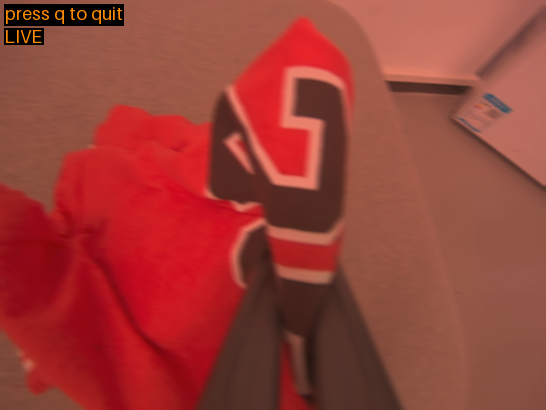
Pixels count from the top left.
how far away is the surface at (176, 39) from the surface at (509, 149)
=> About 836 millimetres
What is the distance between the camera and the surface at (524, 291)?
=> About 611 millimetres
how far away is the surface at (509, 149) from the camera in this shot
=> About 684 millimetres
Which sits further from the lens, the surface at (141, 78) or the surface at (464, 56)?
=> The surface at (464, 56)
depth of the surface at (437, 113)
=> About 805 millimetres
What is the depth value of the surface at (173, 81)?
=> About 248 millimetres
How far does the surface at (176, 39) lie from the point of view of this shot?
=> About 270 millimetres
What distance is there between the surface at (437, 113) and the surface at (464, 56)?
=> About 193 millimetres
